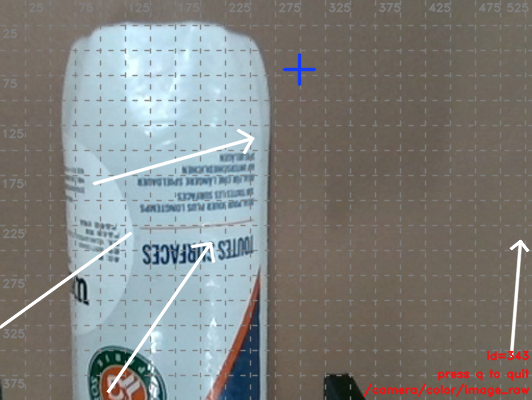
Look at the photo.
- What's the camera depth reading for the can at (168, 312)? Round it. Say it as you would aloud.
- Seventeen centimetres
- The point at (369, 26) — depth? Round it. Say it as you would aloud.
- Twenty-four centimetres
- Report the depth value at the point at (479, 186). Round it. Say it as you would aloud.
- Twenty-six centimetres
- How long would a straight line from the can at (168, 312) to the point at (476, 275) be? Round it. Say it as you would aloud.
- Sixteen centimetres
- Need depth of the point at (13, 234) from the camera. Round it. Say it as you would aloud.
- Twenty-three centimetres
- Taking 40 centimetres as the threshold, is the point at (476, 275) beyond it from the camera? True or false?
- False
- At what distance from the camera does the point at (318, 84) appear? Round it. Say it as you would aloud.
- Twenty-four centimetres
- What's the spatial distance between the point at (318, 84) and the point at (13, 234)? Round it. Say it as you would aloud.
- Fifteen centimetres
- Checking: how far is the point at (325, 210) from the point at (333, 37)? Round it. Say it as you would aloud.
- Eight centimetres
